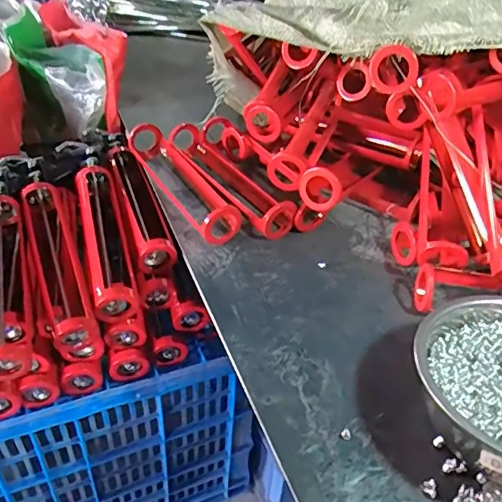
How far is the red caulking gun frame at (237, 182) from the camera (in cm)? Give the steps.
Opposite edges: (186, 123), (287, 233)
True size ~ 21.0 cm
Apparent size = sqrt((287 - 186)**2 + (233 - 123)**2) = 149 px
Focal length ~ 530 px
Depth = focal length * true size / apparent size = 530 * 21.0 / 149 = 74.7 cm
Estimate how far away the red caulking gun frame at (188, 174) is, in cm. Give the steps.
Opposite edges: (130, 131), (234, 236)
True size ~ 20.3 cm
Apparent size = sqrt((234 - 130)**2 + (236 - 131)**2) = 148 px
Depth = focal length * true size / apparent size = 530 * 20.3 / 148 = 72.7 cm
